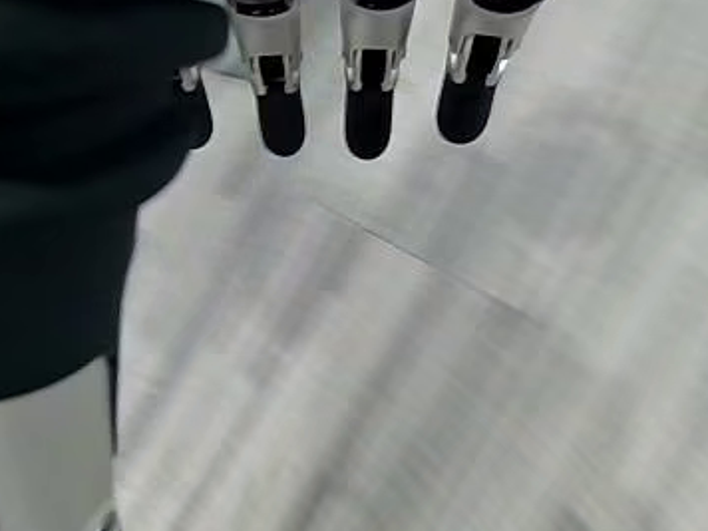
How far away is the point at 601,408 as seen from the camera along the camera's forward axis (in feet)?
1.983

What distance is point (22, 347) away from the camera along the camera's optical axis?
0.060 m

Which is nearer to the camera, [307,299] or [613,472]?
[613,472]

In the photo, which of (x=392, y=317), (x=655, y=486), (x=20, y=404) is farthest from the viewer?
(x=392, y=317)

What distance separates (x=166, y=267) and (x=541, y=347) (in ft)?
1.644

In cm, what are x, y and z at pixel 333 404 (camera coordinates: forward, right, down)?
(70.3, -2.4, 15.7)

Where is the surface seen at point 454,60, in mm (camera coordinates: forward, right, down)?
(163, 25, -52)

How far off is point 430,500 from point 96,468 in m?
0.607

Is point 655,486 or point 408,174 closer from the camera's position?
point 655,486

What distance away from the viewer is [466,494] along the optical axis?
0.625 m

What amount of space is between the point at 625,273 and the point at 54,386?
64.1 centimetres

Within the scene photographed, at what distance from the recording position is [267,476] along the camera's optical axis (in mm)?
706

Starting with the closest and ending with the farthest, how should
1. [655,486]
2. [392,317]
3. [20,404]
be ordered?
[20,404] → [655,486] → [392,317]

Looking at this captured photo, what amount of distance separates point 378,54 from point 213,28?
0.345 ft

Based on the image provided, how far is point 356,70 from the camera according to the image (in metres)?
0.174

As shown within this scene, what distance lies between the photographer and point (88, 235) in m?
0.062

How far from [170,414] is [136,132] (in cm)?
77.2

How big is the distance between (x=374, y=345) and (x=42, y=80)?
0.665m

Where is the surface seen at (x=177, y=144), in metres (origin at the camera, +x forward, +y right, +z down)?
(0.071, -0.020, -0.014)

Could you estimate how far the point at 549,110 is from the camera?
715 millimetres

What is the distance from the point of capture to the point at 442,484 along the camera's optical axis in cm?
63.5

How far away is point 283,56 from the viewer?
0.512 feet

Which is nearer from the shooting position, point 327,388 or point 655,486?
point 655,486
